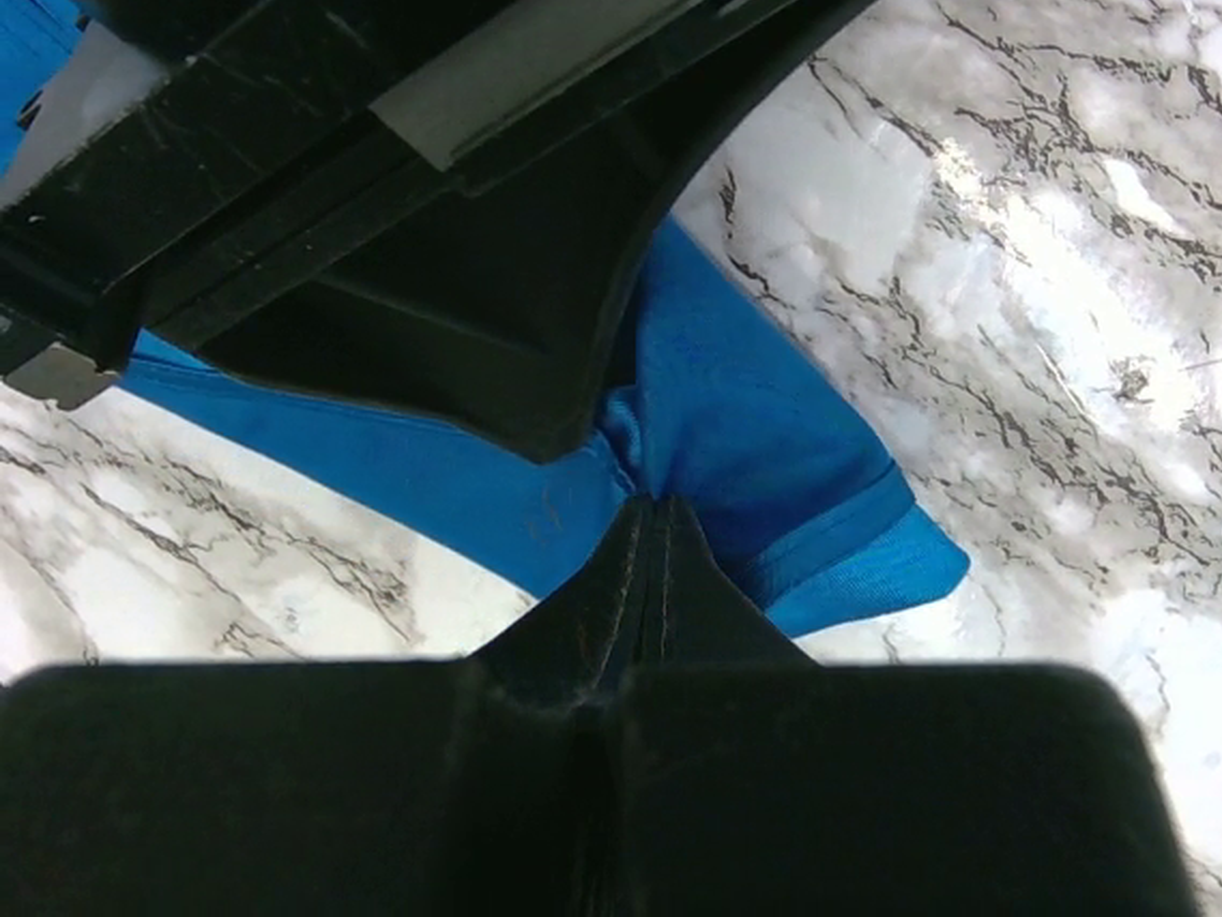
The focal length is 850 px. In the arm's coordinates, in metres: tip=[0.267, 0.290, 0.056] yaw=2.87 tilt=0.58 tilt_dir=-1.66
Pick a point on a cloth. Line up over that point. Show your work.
Cloth: pixel (726, 421)
Where the gripper would land: (687, 439)
Error right in the picture: about 0.011 m
Error up in the picture: about 0.016 m
Picture right, in the arm's axes = (cos(yaw), sin(yaw)) = (cos(2.87), sin(2.87)) = (-0.963, 0.268)
Picture up, in the arm's axes = (-sin(yaw), cos(yaw)) = (-0.268, -0.963)
Move = error right * picture right + error up * picture up = 0.011 * (-0.963, 0.268) + 0.016 * (-0.268, -0.963) = (-0.015, -0.012) m
New position = tip + move = (0.267, 0.290) + (-0.015, -0.012) = (0.252, 0.278) m
Length of the move = sqrt((-0.015)^2 + (-0.012)^2) = 0.019 m
Lined up before moving (within 0.02 m)? 0.019 < 0.02, so yes
